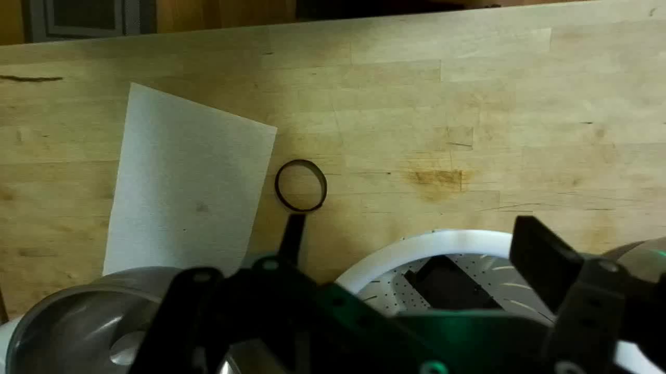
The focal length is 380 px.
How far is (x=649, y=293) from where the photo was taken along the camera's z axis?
0.110 meters

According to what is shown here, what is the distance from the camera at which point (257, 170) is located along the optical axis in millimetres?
437

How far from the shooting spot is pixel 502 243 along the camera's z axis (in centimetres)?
40.7

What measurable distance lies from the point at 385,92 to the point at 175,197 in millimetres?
274

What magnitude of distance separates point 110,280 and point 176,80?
220 mm

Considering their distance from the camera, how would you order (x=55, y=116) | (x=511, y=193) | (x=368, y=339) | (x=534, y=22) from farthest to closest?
1. (x=55, y=116)
2. (x=511, y=193)
3. (x=534, y=22)
4. (x=368, y=339)

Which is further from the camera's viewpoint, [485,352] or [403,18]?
[403,18]

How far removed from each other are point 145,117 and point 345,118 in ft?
0.752

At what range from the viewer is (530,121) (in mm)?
388

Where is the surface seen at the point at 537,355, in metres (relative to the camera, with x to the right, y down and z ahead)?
(0.040, 0.033, 0.075)

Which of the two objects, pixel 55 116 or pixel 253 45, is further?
pixel 55 116

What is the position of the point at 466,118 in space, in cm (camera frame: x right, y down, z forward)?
(13.5, -7.3, 39.5)

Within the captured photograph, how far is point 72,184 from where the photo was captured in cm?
47.3

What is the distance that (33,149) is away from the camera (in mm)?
468

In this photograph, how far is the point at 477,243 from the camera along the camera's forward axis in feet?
1.345

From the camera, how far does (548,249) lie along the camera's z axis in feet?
0.435

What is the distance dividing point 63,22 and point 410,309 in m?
1.498

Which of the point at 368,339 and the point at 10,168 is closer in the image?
the point at 368,339

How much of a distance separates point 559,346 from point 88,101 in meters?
0.511

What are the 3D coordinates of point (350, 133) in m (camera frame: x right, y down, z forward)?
(0.016, -0.060, 0.415)

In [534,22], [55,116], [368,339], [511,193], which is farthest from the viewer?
[55,116]

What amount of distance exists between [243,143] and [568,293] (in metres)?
0.381

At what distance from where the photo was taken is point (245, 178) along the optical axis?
440 millimetres
